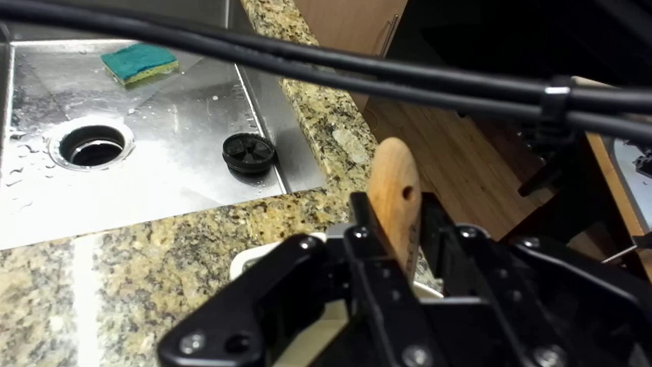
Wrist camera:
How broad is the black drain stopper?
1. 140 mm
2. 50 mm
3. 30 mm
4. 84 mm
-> 4
